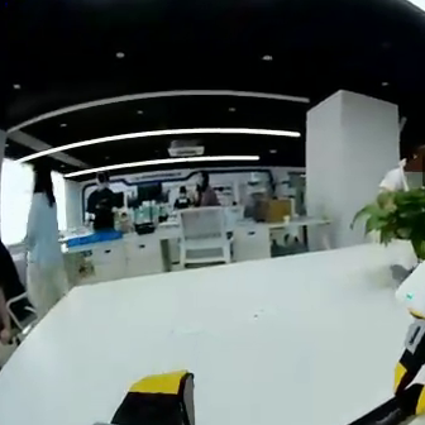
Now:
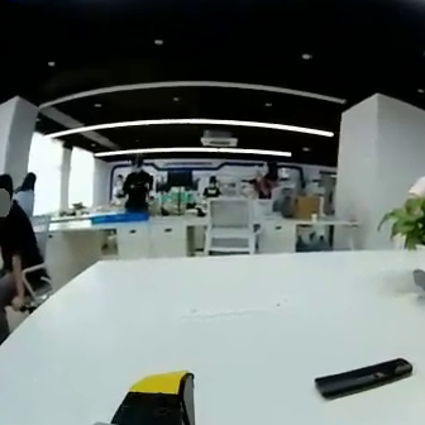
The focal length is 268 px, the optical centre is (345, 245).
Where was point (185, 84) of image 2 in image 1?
[148, 95]
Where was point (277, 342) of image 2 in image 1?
[260, 355]
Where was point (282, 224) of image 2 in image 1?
[255, 229]
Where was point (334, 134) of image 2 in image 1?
[301, 134]
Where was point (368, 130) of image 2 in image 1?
[334, 127]
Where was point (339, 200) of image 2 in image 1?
[310, 200]
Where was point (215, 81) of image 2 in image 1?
[178, 90]
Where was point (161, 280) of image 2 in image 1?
[137, 300]
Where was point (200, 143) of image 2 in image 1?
[168, 154]
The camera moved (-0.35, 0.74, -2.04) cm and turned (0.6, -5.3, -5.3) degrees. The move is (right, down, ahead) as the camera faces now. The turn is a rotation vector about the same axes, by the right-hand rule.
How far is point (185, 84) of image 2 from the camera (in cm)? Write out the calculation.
Same point in image 1: (148, 95)
Lens distortion: too large to triangulate
Depth ≈ 253.2 cm
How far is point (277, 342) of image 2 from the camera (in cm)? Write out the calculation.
Same point in image 1: (260, 355)
Lens distortion: too large to triangulate
Depth ≈ 44.8 cm
